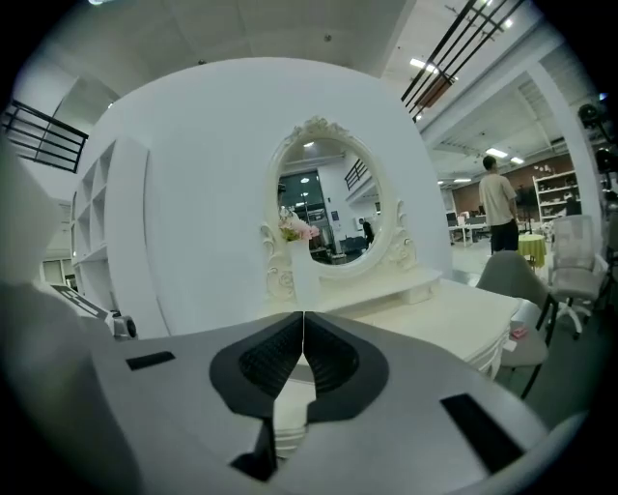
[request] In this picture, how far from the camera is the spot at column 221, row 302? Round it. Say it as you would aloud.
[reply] Twenty-two inches.
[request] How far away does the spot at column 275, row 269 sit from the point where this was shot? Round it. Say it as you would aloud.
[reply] Twenty-two inches.
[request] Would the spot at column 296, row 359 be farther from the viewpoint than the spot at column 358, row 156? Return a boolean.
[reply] False
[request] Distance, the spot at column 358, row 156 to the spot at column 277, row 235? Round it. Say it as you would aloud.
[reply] Twenty inches.
